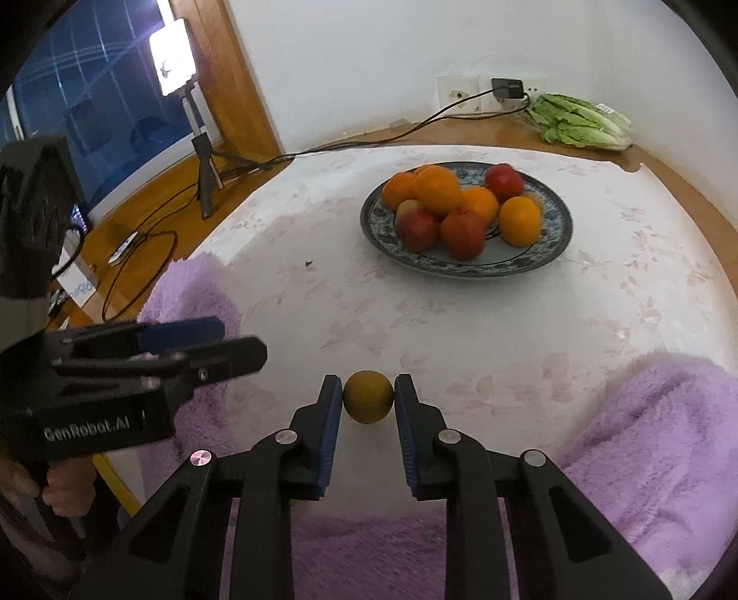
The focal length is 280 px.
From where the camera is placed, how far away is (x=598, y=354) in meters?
0.125

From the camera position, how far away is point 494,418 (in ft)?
0.405

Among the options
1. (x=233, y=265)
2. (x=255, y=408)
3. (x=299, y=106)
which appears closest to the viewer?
(x=255, y=408)

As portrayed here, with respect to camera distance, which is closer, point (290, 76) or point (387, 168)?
point (387, 168)

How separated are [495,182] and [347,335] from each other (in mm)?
160

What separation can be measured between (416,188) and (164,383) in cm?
18.5

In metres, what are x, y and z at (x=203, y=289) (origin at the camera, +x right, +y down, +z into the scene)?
(-0.140, -0.017, 0.210)

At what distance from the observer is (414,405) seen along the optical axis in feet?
0.308

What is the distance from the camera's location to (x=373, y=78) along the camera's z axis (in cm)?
40.3

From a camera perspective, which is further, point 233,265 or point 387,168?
point 387,168

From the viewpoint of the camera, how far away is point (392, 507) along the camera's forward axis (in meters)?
0.107

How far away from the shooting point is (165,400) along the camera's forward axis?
69 millimetres

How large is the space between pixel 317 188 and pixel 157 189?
1.463 feet

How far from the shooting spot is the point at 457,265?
0.185 m

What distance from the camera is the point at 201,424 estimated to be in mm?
133

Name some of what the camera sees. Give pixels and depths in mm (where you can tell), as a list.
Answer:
- plate [466,267]
- fruit [367,396]: 111 mm

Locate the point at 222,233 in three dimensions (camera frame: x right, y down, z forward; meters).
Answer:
(-0.186, -0.096, 0.315)

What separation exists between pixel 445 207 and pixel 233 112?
1.551ft
